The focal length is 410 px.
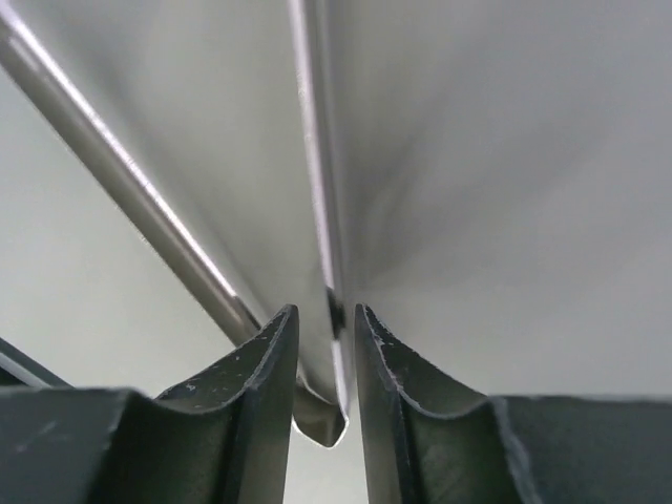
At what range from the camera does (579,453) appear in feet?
0.102

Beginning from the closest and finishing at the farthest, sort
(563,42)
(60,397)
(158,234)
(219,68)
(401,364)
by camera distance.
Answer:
(60,397) < (401,364) < (563,42) < (219,68) < (158,234)

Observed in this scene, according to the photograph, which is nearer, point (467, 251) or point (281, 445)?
point (281, 445)

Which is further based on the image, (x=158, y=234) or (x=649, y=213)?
(x=158, y=234)

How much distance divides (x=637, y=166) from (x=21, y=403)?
15.8cm

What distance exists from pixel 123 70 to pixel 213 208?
58mm

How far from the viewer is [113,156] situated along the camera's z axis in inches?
6.24

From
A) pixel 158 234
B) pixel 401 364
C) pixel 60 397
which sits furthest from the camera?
pixel 158 234

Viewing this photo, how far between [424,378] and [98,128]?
15.1 centimetres

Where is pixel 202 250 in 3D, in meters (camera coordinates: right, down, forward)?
(-0.055, -0.002, 0.169)

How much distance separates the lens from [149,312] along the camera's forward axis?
7.39 inches

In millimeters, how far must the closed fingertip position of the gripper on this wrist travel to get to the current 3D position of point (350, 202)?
40

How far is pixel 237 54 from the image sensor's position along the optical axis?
0.450 ft

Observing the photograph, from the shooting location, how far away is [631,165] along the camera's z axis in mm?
128

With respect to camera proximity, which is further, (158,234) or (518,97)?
(158,234)

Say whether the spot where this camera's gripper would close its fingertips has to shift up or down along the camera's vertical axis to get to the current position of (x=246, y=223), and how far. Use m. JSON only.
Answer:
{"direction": "up", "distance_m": 0.033}

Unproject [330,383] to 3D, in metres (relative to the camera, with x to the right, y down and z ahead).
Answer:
(-0.003, 0.057, 0.183)

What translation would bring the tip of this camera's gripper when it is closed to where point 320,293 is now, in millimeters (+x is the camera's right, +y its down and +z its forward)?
(-2, -5, 17)

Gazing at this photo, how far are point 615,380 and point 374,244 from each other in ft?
0.351

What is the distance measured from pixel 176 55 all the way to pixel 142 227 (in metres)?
0.068

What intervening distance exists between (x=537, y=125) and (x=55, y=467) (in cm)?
14.1

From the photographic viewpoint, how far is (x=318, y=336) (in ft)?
0.573

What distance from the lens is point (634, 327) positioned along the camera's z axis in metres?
0.147

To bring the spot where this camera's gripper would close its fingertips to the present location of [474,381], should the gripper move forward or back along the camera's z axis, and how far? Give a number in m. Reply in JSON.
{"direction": "forward", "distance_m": 0.019}

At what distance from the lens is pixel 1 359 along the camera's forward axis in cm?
21.7

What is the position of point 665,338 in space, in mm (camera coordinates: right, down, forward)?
(119, 30, 146)

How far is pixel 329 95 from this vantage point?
0.137 metres
